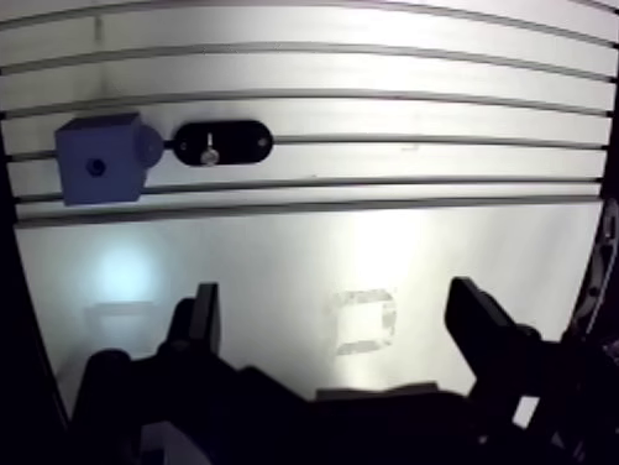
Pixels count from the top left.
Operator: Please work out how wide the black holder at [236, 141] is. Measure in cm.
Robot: 4.4 cm
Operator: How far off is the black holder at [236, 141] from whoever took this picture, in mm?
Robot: 487 mm
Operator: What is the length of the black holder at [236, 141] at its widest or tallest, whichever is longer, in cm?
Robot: 11.1 cm
